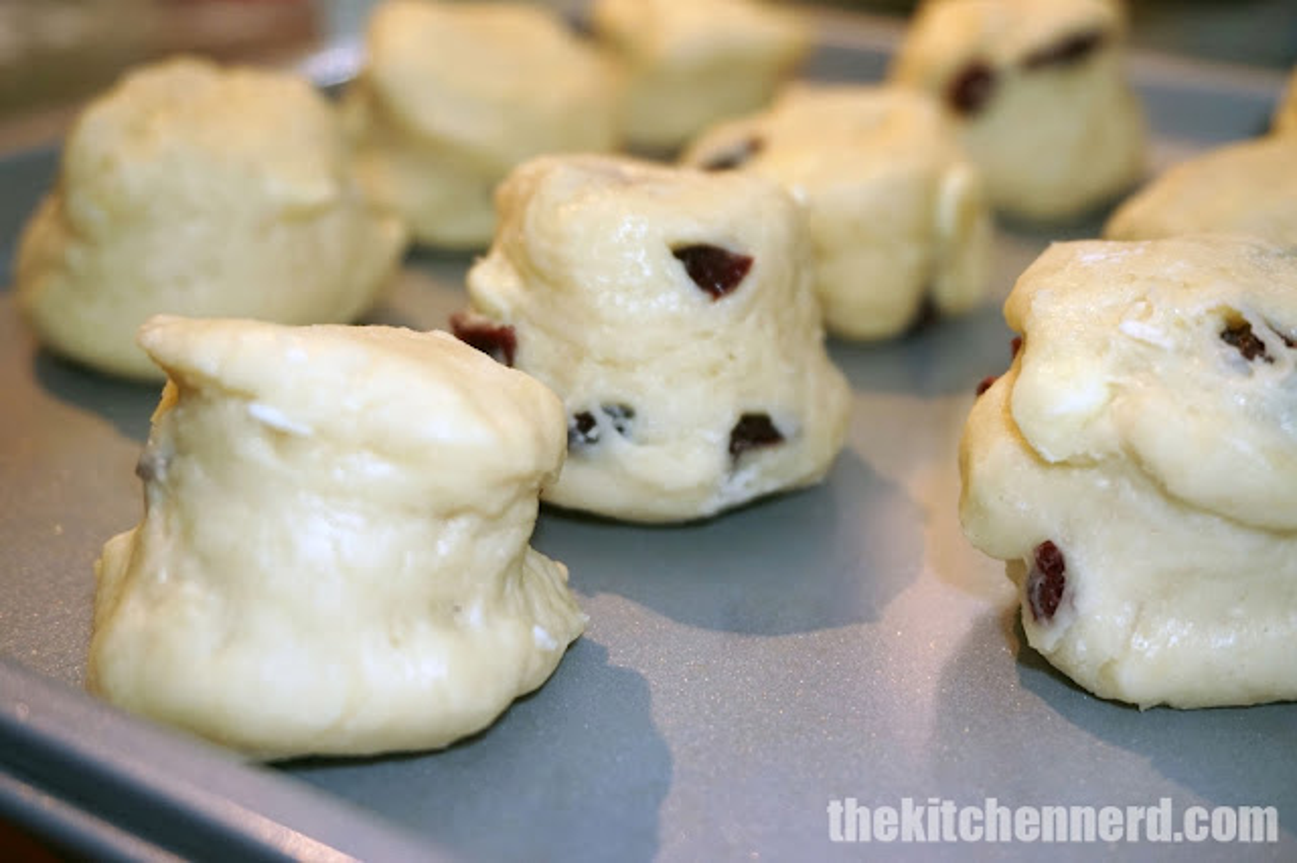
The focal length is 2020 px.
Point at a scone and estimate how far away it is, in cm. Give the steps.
Position in the image: (335, 543)
Opposite edges: (96, 624), (562, 458)
Apparent span = sqrt((562 - 96)**2 + (624 - 458)**2) = 495 px
Real span ~ 5.7 cm
Depth = focal length * real span / apparent span = 2020 * 5.7 / 495 = 23.3 cm
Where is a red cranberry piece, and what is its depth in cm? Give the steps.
Position in the image: (714, 268)
Opposite edges: (671, 252), (742, 278)
Apparent span = sqrt((742 - 671)**2 + (278 - 252)**2) = 76 px
Real span ~ 1.0 cm
Depth = focal length * real span / apparent span = 2020 * 1.0 / 76 = 26.6 cm
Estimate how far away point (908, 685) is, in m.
0.259
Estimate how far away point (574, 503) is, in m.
0.284
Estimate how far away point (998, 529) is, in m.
0.254
